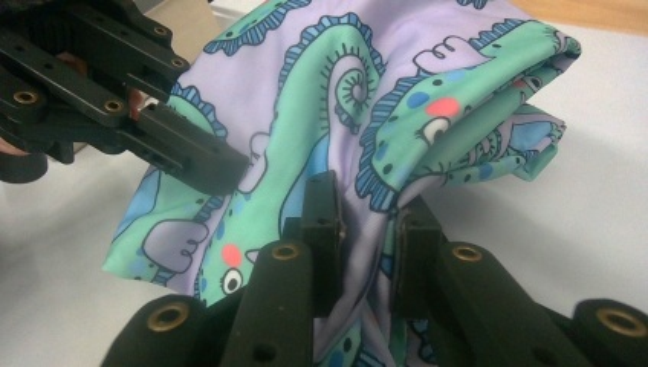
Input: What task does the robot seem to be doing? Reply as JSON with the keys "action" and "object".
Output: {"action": "gripping and handling", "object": "patterned cloth"}
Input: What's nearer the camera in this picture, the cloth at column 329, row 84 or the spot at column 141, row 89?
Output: The nearer one is the cloth at column 329, row 84.
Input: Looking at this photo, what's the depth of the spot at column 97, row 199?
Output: It's roughly 29.7 cm from the lens.
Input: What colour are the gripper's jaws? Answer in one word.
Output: Black
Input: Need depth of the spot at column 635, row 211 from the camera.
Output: Maybe 16.6 cm.
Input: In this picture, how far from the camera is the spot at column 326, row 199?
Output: It's about 8.0 cm away.
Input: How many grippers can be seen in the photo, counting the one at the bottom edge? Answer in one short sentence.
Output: There are two grippers in view.
